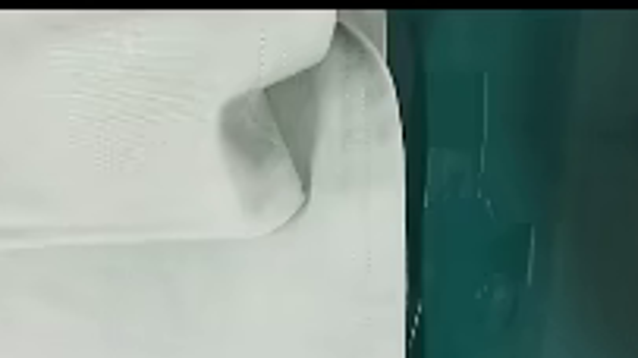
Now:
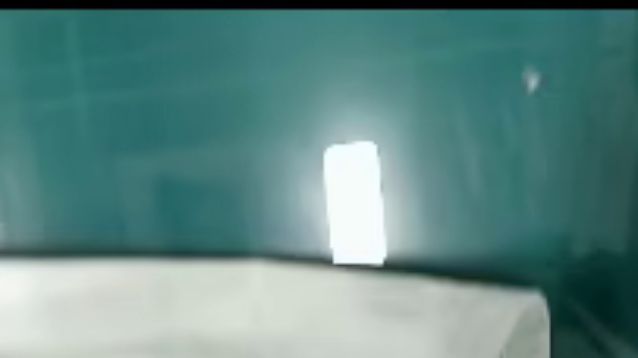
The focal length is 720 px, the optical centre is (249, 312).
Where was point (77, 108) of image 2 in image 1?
out of view
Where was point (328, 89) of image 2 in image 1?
out of view
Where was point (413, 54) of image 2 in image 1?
out of view
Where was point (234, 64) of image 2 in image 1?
out of view
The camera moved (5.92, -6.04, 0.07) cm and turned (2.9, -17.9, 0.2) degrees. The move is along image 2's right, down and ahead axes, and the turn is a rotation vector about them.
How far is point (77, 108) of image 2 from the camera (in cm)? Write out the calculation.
Same point in image 1: out of view, so can't triangulate
Estimated depth ≈ 31.1 cm
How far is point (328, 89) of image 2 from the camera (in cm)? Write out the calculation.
Same point in image 1: out of view, so can't triangulate
Estimated depth ≈ 25.7 cm
